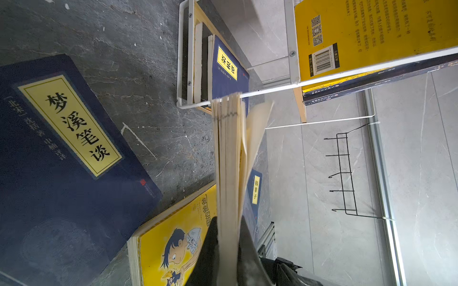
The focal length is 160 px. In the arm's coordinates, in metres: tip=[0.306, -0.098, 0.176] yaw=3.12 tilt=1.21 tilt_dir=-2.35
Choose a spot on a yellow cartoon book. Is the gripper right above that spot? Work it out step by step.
Yellow cartoon book: at (164, 244)
Spot straight below the gripper: (95, 211)
Gap right in the image ~ 0.091 m
Gap up in the image ~ -0.051 m
Image right, in the arm's axes = (cos(yaw), sin(yaw)) = (cos(3.12), sin(3.12)) = (-1.000, 0.022)
Image up, in the arm's axes = (-sin(yaw), cos(yaw)) = (-0.022, -1.000)
Move = gap right * image right + gap up * image up = 0.091 * (-1.000, 0.022) + (-0.051) * (-0.022, -1.000) = (-0.090, 0.053) m
Target = tip + move = (0.306, -0.098) + (-0.090, 0.053) = (0.216, -0.045) m
Length of the move = sqrt((-0.090)**2 + 0.053**2) = 0.104 m
Lined up (within 0.02 m)? 0.104 >= 0.02, so no
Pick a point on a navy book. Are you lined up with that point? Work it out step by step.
Navy book: at (80, 194)
Spot straight below the gripper: (95, 211)
Gap right in the image ~ -0.015 m
Gap up in the image ~ 0.016 m
Image right, in the arm's axes = (cos(yaw), sin(yaw)) = (cos(3.12), sin(3.12)) = (-1.000, 0.022)
Image up, in the arm's axes = (-sin(yaw), cos(yaw)) = (-0.022, -1.000)
Move = gap right * image right + gap up * image up = -0.015 * (-1.000, 0.022) + 0.016 * (-0.022, -1.000) = (0.015, -0.016) m
Target = tip + move = (0.306, -0.098) + (0.015, -0.016) = (0.321, -0.114) m
Length of the move = sqrt(0.015**2 + (-0.016)**2) = 0.022 m
Lined up (within 0.02 m)? 0.022 >= 0.02, so no
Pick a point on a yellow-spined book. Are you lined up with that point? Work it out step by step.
Yellow-spined book: at (353, 34)
Spot straight below the gripper: (95, 211)
Gap right in the image ~ 0.140 m
Gap up in the image ~ 0.206 m
Image right, in the arm's axes = (cos(yaw), sin(yaw)) = (cos(3.12), sin(3.12)) = (-1.000, 0.022)
Image up, in the arm's axes = (-sin(yaw), cos(yaw)) = (-0.022, -1.000)
Move = gap right * image right + gap up * image up = 0.140 * (-1.000, 0.022) + 0.206 * (-0.022, -1.000) = (-0.145, -0.203) m
Target = tip + move = (0.306, -0.098) + (-0.145, -0.203) = (0.161, -0.301) m
Length of the move = sqrt((-0.145)**2 + (-0.203)**2) = 0.249 m
Lined up (within 0.02 m)? 0.249 >= 0.02, so no
